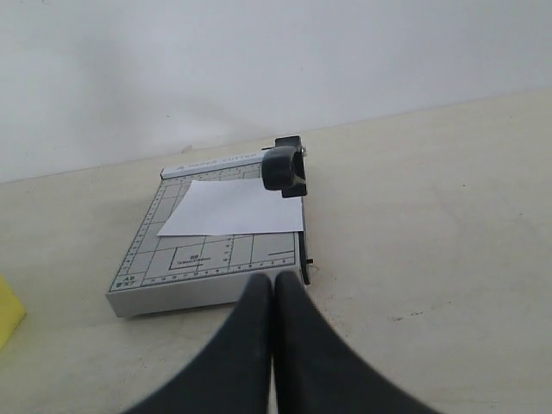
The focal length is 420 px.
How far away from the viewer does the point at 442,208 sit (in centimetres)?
44.8

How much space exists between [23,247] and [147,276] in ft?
0.892

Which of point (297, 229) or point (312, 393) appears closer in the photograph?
point (312, 393)

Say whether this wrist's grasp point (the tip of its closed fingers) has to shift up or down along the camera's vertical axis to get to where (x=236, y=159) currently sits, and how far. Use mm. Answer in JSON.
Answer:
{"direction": "up", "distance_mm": 70}

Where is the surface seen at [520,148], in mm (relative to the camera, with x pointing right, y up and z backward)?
(293, 48, -512)

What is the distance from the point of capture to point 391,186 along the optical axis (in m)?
0.502

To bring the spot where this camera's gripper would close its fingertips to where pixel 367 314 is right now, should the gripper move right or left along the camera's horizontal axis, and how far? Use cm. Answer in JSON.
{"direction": "right", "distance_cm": 7.7}

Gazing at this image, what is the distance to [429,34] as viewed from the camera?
59.9 centimetres

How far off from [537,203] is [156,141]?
1.801 feet

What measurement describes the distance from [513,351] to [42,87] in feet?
2.284

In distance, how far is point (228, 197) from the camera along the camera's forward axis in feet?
1.582

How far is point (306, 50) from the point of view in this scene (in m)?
0.618

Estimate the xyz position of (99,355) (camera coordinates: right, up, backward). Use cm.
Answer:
(-15.3, -14.7, -37.6)

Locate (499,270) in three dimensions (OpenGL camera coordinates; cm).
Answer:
(19.0, -6.9, -36.2)

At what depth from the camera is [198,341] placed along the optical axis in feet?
1.199

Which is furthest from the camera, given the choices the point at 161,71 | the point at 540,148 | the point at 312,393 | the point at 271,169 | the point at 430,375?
the point at 161,71

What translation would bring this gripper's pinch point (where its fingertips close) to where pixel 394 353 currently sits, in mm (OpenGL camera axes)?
(89, -90, -197)

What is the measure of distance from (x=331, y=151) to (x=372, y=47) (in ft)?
0.521

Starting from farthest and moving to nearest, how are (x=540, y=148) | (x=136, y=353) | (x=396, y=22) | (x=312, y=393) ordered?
(x=396, y=22) > (x=540, y=148) > (x=136, y=353) > (x=312, y=393)

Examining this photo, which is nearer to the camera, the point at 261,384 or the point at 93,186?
the point at 261,384

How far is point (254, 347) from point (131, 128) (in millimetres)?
676

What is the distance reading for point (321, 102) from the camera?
662mm

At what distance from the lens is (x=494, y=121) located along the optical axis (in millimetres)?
584

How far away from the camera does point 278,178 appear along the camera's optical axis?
0.792 ft

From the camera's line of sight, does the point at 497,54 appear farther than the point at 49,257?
Yes

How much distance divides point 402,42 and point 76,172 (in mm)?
573

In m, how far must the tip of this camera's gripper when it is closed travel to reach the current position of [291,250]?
0.261
